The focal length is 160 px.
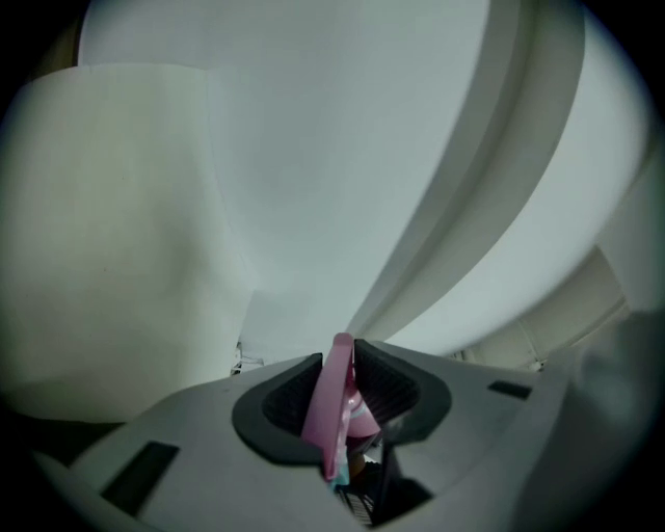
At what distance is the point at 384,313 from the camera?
2.646 ft

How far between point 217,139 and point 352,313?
86.6 centimetres

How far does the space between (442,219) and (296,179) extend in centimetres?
41.6

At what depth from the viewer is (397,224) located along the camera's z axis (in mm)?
420

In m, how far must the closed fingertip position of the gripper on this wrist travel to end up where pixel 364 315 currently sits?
0.797

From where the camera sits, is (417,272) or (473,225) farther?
(417,272)

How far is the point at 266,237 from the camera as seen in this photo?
439 mm

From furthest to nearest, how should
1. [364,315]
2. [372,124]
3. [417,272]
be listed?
[364,315] → [417,272] → [372,124]

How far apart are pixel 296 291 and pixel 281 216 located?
347mm

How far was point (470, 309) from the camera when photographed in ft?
1.724

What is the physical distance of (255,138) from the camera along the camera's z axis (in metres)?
0.253

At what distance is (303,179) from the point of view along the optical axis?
1.070ft

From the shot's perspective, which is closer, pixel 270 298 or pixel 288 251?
pixel 288 251

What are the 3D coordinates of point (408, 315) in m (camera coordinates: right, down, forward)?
(0.300, 0.205, 0.585)

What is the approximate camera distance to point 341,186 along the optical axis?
0.341 m

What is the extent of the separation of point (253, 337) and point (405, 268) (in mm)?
1203

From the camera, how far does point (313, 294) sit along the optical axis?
26.23 inches

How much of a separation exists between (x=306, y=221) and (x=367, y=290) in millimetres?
403

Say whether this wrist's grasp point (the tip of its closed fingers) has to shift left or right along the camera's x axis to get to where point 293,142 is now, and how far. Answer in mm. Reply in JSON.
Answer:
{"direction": "left", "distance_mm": 92}

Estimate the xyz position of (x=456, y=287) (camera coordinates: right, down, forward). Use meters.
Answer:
(0.352, 0.065, 0.384)

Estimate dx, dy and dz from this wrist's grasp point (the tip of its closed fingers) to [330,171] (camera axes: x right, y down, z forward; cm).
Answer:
(-1.6, -25.8, 20.6)

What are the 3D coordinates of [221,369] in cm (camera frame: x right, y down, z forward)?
(-38.1, 35.5, 40.4)

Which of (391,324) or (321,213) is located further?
(391,324)

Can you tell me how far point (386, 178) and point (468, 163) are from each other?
0.732ft

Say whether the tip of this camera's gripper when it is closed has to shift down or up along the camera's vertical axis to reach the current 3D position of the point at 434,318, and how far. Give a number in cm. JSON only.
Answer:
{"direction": "down", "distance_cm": 16.4}

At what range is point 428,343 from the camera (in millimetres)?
909

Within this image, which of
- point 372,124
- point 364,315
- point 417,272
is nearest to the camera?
point 372,124
